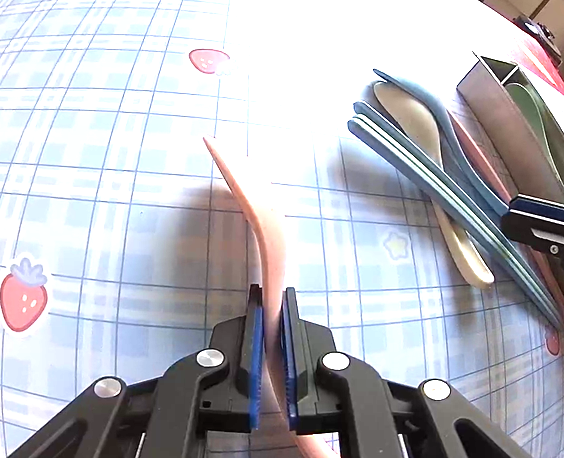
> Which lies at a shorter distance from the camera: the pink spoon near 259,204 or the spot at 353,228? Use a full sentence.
Between the pink spoon near 259,204 and the spot at 353,228, the one closer to the camera is the pink spoon near 259,204.
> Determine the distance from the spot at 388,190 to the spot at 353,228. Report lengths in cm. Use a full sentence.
Measured point to point, the spot at 388,190 and the spot at 353,228 are 3.5cm apart.
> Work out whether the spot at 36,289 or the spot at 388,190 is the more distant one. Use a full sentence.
Ranking the spot at 36,289 and the spot at 388,190 by depth, the farther comes out as the spot at 388,190.
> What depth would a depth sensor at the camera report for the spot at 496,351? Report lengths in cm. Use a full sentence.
The z-distance from the camera to the spot at 496,351 is 15.6cm.
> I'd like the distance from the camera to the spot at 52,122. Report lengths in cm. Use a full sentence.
Seen from the camera, the spot at 52,122 lies at a depth of 13.1cm.
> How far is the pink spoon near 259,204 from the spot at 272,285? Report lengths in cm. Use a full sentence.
A string stretched from the pink spoon near 259,204 to the spot at 272,285 would measure 2.9cm.
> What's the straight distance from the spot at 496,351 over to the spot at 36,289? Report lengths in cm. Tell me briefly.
Straight-line distance, the spot at 496,351 to the spot at 36,289: 23.6cm.
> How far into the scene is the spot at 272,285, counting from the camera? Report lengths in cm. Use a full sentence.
The spot at 272,285 lies at roughly 11.4cm from the camera.
